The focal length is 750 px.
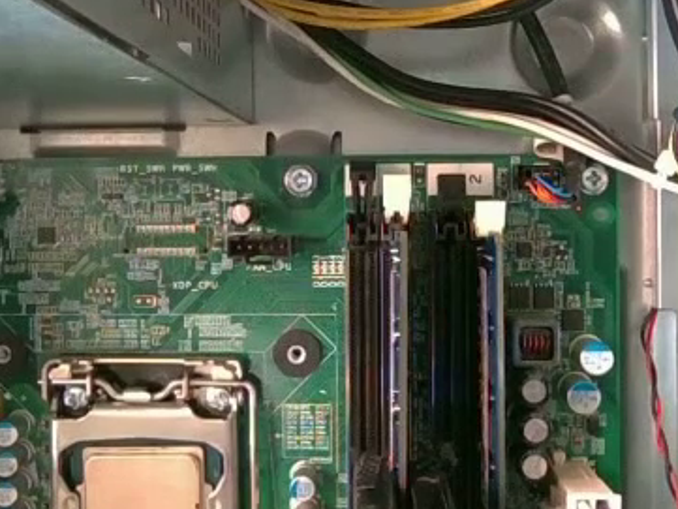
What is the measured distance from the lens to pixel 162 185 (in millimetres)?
188

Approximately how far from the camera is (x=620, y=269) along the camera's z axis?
0.191m

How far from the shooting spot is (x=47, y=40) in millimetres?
88

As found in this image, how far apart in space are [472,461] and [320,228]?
65 millimetres

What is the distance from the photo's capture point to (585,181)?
18.1cm

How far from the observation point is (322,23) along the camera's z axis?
164 millimetres

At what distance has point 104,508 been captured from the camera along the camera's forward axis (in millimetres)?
188

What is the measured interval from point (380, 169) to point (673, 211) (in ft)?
0.249

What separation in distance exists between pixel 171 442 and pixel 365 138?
3.56 inches

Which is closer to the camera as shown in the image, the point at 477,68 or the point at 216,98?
the point at 216,98

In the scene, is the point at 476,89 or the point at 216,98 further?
the point at 476,89

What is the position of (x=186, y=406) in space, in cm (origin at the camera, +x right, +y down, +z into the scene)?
(-3.7, 3.7, 18.7)

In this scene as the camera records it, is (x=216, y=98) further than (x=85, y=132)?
No

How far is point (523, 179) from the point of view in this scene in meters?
0.179

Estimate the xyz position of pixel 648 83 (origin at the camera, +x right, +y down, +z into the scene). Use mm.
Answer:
(80, -44, 187)

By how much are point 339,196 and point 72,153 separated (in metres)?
0.070

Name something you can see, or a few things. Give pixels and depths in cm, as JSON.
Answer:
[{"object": "processor socket", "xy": [149, 508], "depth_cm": 18.8}]

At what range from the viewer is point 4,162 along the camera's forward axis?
189 mm
